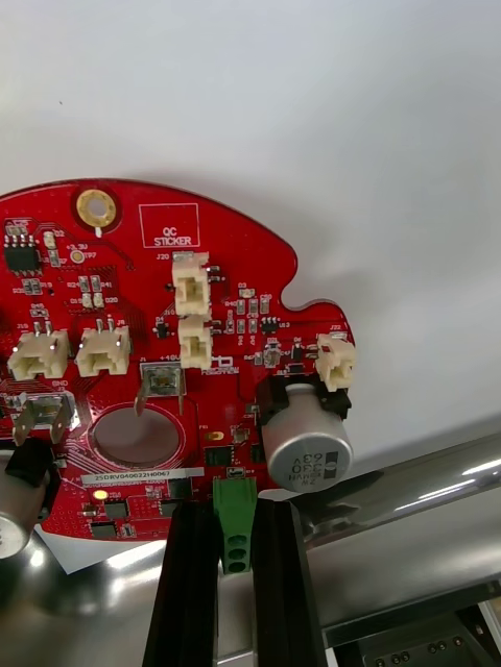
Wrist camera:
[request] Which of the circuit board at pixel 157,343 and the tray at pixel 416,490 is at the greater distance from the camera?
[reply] the tray
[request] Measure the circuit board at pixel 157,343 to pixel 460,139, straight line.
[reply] approximately 74mm
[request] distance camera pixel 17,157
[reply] approximately 75mm
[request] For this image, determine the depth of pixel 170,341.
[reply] approximately 81mm
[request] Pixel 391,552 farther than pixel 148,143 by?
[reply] approximately 37mm
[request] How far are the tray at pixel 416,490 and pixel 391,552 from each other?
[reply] approximately 19mm
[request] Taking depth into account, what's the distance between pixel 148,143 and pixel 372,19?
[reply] approximately 45mm
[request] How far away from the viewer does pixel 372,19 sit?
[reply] approximately 71mm
